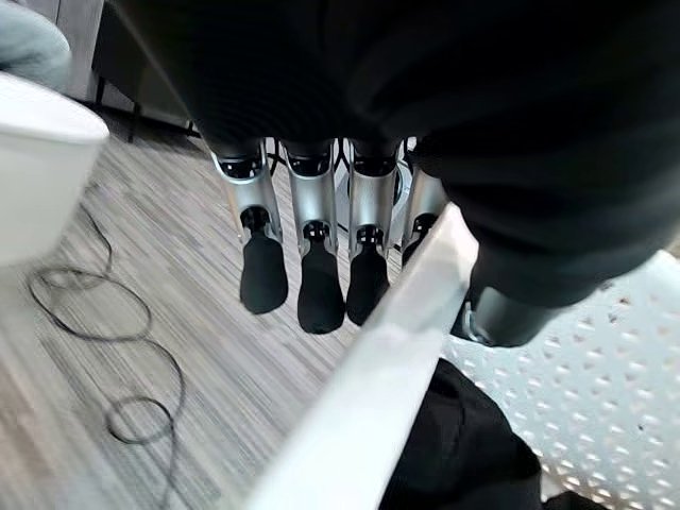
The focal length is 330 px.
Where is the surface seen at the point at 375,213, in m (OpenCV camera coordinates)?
(0.012, -0.025, 0.136)

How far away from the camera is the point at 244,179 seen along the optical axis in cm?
11.6

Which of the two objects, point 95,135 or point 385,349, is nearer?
point 385,349

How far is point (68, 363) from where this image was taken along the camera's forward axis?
2.451 ft

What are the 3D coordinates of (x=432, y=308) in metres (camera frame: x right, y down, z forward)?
(0.024, 0.009, 0.092)

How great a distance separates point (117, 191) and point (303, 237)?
1.454 metres

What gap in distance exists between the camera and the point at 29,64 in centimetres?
108.0

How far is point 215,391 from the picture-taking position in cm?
87.2

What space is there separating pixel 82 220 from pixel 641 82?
1.372 meters

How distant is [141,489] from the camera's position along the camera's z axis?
0.638m

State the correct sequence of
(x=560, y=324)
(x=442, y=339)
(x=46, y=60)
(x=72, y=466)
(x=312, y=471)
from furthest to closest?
(x=46, y=60) → (x=72, y=466) → (x=560, y=324) → (x=442, y=339) → (x=312, y=471)

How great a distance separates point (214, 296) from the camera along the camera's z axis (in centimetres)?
112.3

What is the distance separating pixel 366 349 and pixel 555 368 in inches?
5.51

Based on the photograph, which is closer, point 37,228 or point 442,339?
point 442,339

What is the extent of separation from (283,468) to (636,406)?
7.20 inches

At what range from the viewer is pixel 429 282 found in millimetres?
95

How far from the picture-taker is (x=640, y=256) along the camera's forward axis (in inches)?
2.52
